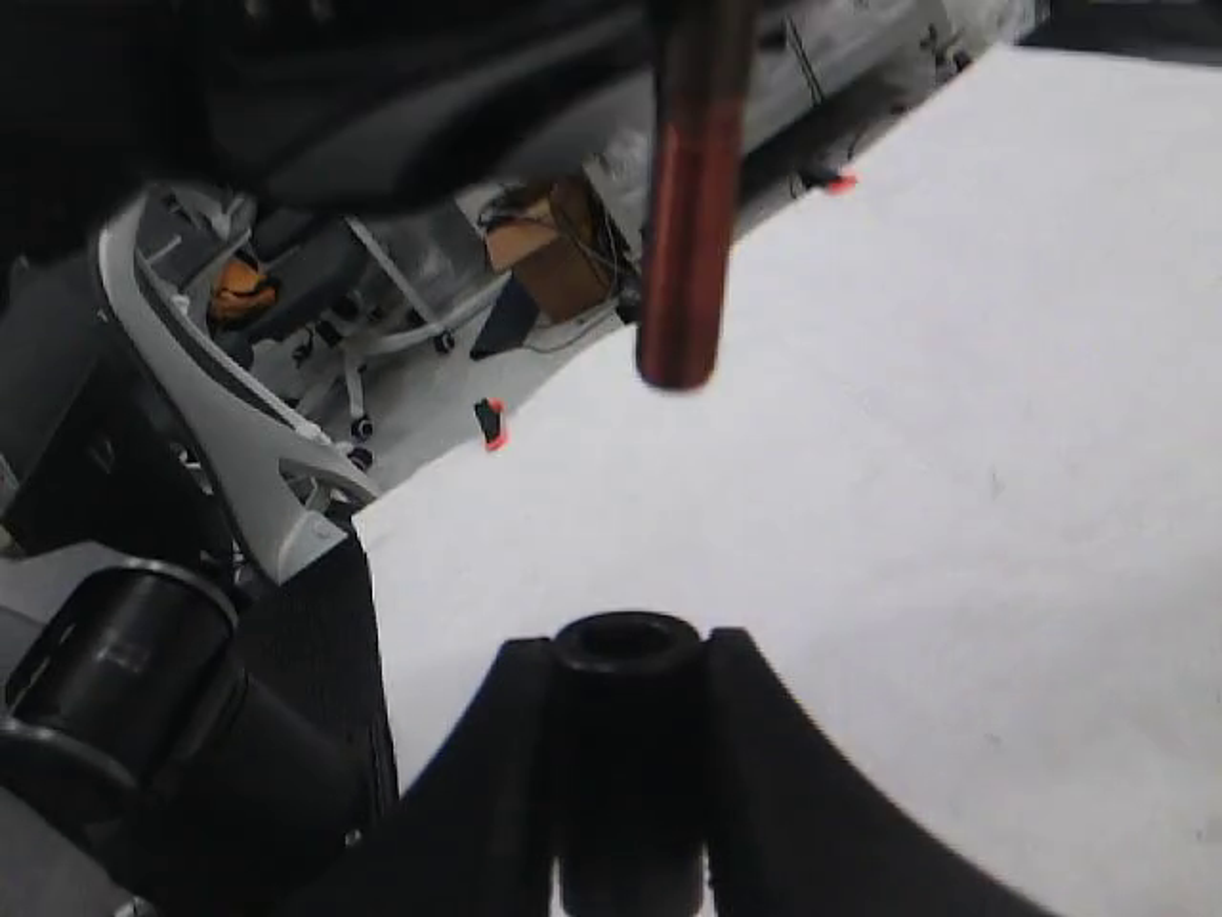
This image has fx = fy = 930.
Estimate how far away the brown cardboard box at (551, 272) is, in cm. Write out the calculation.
Physical span ≈ 33.4 cm
Endpoints: (533, 201), (563, 319)
Span in pixels = √((563 - 533)² + (319 - 201)²) = 122 px
Depth = focal length · physical span / span in pixels = 930 · 33.4 / 122 = 254.6 cm
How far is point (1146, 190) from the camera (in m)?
0.519
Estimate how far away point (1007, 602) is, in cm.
37.1
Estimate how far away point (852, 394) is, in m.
0.514
